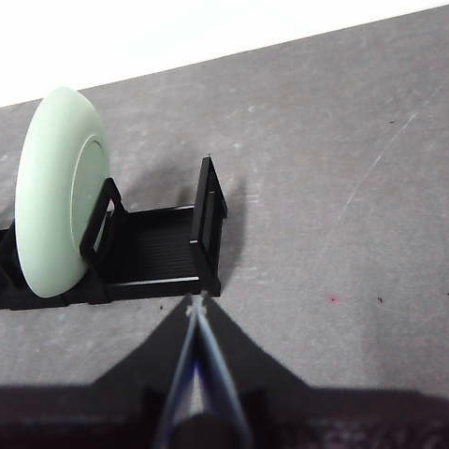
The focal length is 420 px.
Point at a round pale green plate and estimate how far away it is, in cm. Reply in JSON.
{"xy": [64, 163], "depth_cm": 33.3}
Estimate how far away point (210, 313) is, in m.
0.113
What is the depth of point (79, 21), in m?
0.749
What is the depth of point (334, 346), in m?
0.335
